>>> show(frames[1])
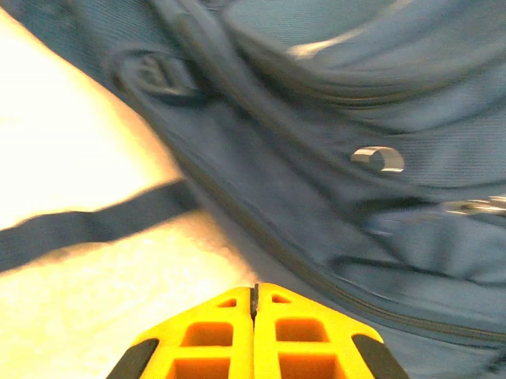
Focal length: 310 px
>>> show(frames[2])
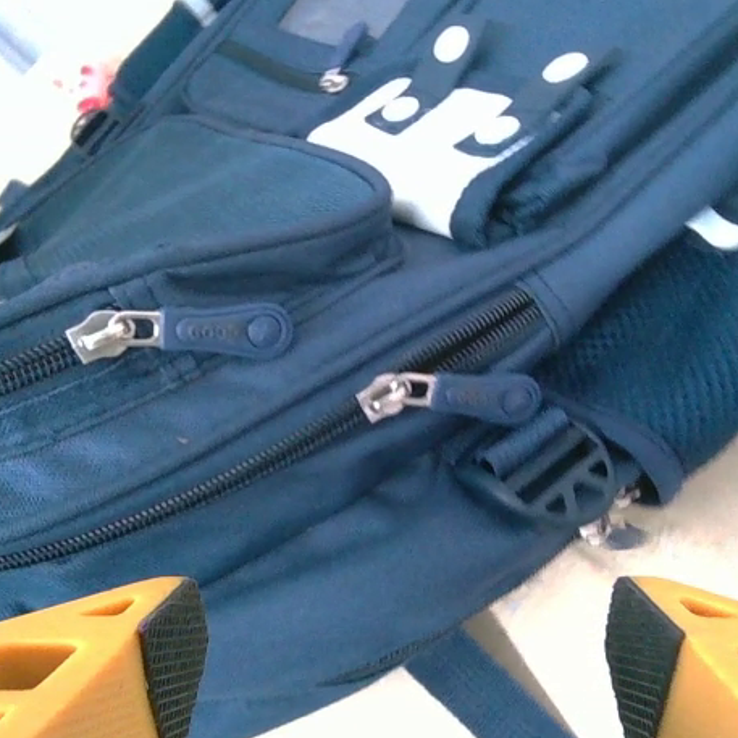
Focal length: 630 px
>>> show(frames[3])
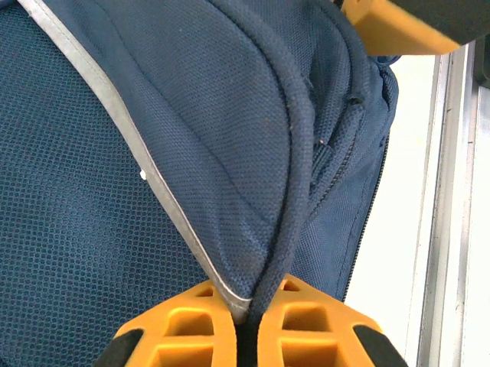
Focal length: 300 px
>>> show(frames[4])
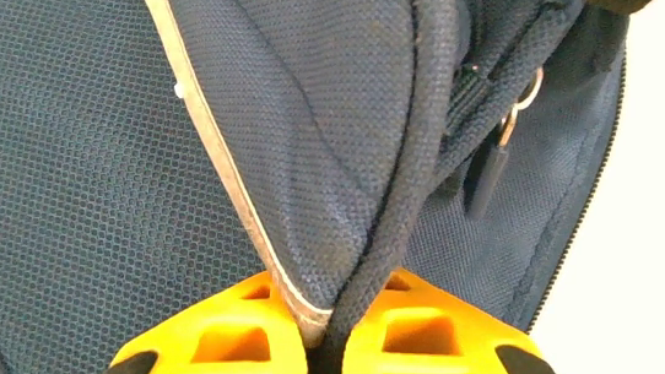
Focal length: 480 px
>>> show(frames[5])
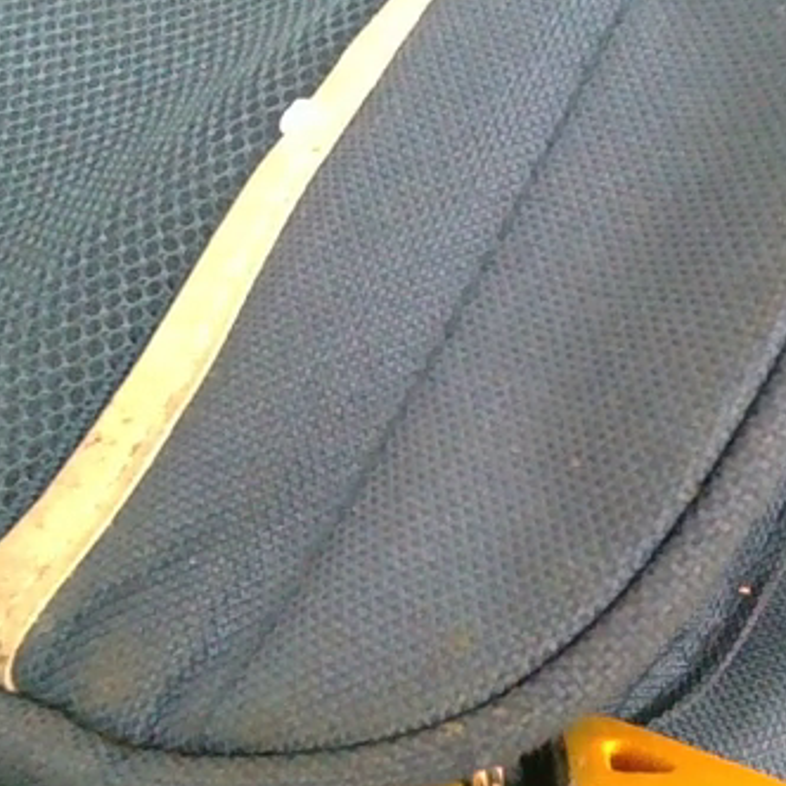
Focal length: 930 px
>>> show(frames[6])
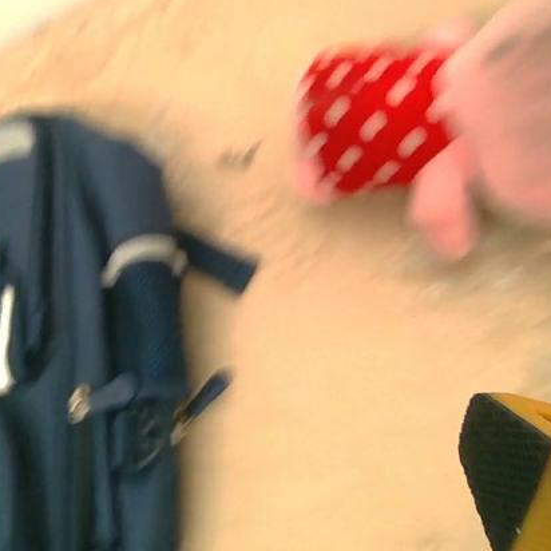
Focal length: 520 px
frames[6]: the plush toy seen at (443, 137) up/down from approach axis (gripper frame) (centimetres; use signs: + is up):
+0.6
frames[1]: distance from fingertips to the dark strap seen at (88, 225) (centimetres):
14.2
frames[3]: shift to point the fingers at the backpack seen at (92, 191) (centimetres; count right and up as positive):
[-6.7, +1.3]
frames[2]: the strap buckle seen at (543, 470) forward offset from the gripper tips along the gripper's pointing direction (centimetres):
6.4
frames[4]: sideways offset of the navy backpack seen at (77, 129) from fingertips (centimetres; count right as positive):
-6.6
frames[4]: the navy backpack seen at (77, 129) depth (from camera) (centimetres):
12.7
